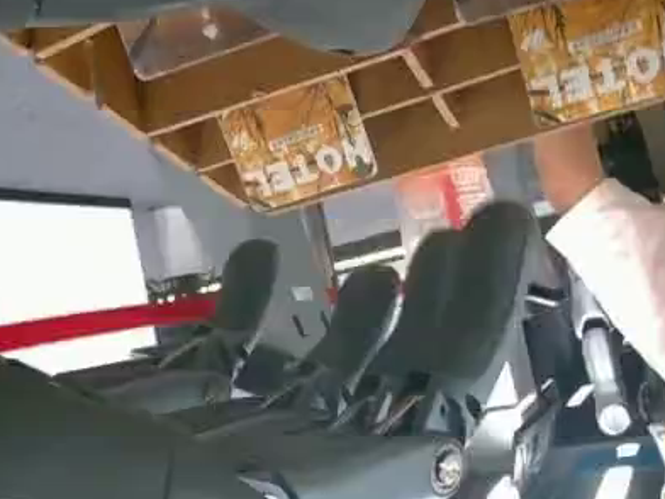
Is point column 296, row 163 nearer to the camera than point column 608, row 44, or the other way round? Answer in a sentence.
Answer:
Of point column 296, row 163 and point column 608, row 44, the one nearer the lens is point column 608, row 44.
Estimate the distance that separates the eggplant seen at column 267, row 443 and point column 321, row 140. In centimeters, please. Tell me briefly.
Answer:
I can't find the eggplant in this picture.
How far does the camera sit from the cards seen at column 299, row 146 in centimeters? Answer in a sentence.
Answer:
The cards seen at column 299, row 146 appear at a camera distance of 27.6 cm.
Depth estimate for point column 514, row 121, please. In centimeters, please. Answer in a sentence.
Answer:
In this image, the depth of point column 514, row 121 is roughly 26.7 cm.
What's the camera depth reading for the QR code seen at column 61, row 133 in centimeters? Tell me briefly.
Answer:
I don't see a QR code.
